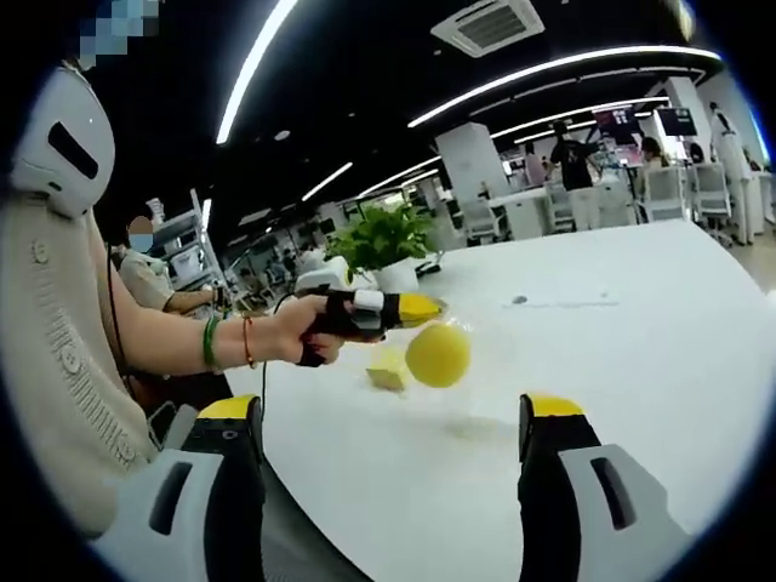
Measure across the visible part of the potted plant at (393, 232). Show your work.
Physical span ~ 26.2 cm
Opposite edges: (369, 270), (410, 207)
Span in pixels = sqrt((410 - 369)**2 + (270 - 207)**2) = 75 px
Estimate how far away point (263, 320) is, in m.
0.278
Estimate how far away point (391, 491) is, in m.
0.238
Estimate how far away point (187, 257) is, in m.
1.851
